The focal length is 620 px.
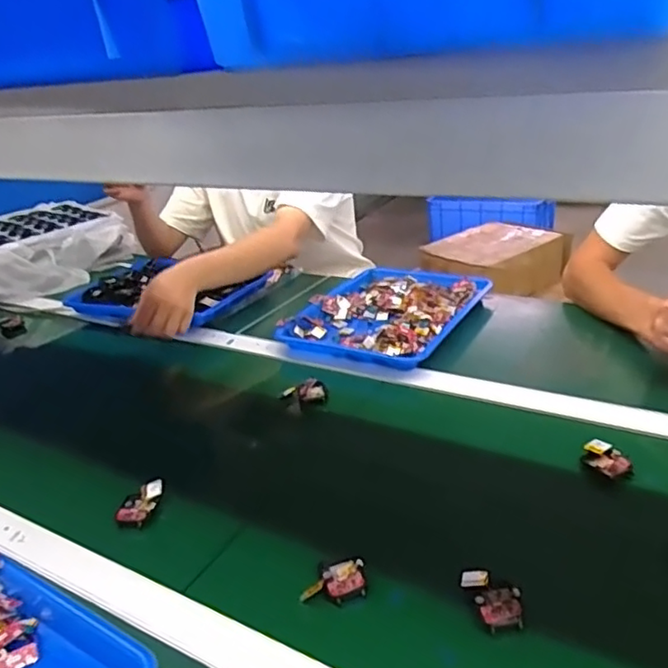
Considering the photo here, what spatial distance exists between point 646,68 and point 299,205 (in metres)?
0.945

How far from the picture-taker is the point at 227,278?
0.987 metres

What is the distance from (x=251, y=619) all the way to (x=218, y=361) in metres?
0.550

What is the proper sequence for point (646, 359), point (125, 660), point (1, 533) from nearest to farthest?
point (125, 660) → point (1, 533) → point (646, 359)

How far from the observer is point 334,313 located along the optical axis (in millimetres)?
978

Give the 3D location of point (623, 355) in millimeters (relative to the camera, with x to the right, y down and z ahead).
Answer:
(382, 29, 821)

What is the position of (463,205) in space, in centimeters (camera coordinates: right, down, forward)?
(56.6, -55.8, 271.0)

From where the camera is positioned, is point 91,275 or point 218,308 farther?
point 91,275

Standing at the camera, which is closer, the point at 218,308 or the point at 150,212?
the point at 218,308

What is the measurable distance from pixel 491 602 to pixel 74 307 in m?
0.858

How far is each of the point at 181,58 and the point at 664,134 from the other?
8.43 inches

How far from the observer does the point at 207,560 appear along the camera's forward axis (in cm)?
57.3

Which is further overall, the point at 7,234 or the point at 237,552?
the point at 7,234

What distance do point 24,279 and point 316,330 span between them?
2.149 ft

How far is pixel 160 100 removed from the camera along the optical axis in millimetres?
315

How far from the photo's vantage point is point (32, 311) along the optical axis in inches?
45.06

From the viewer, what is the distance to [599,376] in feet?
2.691

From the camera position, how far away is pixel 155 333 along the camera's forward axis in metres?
0.907

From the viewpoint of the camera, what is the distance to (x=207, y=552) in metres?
0.579

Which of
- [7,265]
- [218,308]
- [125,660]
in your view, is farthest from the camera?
[7,265]

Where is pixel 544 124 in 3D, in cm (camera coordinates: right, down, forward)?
(7.9, -7.8, 23.4)

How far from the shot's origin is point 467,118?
0.241 metres

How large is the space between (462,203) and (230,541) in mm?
2367
